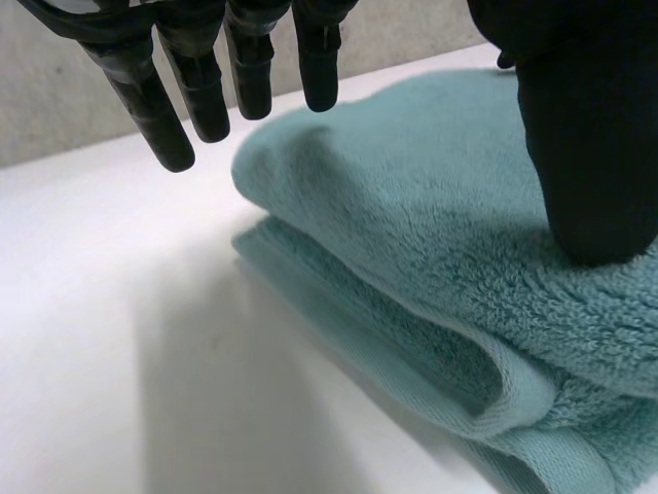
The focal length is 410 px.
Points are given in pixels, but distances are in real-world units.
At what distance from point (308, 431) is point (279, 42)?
60.6cm

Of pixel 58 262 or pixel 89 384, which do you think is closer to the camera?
pixel 89 384

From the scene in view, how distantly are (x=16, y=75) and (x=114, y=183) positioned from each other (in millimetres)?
223

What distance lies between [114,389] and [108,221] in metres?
0.20

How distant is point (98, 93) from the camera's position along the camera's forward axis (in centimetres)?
55.2

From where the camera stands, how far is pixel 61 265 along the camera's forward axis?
32.4 cm

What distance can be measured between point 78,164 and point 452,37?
0.68 m

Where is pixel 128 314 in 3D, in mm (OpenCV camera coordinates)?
(-136, 43, 270)

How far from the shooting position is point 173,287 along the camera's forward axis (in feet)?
0.95

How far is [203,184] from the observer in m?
0.42

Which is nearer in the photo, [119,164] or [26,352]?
[26,352]

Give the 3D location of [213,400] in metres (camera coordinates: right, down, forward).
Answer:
(-0.062, 0.079, 0.212)

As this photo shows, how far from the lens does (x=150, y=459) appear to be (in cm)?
19.0

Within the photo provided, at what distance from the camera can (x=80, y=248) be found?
0.34 metres

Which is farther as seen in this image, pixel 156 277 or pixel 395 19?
pixel 395 19

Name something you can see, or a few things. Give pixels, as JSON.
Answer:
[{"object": "towel", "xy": [442, 246]}]

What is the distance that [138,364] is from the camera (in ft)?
0.77

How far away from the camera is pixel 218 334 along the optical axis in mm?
249
